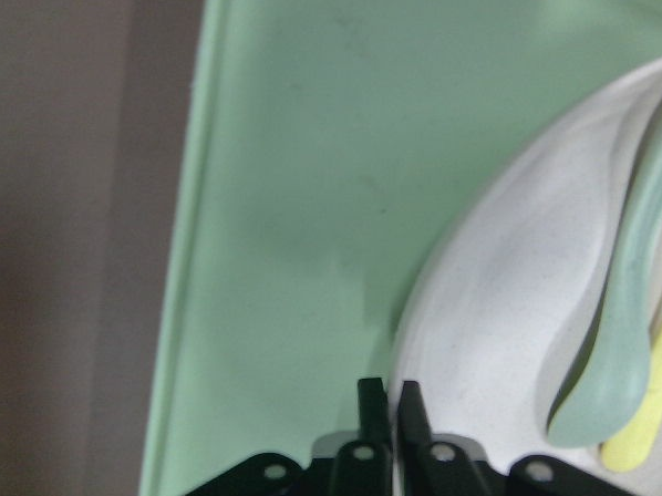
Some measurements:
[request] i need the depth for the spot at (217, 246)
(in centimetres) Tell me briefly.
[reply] Roughly 18.0 cm from the viewpoint.
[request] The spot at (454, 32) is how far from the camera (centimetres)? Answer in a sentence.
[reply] That's 18.0 cm.
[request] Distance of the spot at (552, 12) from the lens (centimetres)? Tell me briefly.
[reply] 18.9 cm.
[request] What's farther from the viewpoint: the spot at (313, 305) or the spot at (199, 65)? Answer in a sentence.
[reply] The spot at (313, 305) sits farther back.
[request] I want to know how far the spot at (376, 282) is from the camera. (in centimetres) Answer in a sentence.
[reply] That's 20.6 cm.
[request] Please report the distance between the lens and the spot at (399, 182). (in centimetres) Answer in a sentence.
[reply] The spot at (399, 182) sits about 19.3 cm away.
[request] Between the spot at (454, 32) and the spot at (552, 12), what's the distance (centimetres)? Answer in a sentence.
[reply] I get 4.1 cm.
